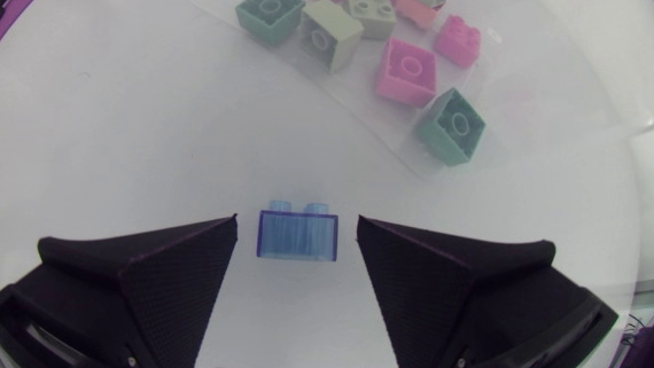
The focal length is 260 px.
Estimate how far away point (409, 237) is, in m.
0.070
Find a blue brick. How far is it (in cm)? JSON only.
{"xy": [298, 237], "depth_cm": 10.0}
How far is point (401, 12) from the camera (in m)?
0.172
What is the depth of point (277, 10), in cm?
14.1
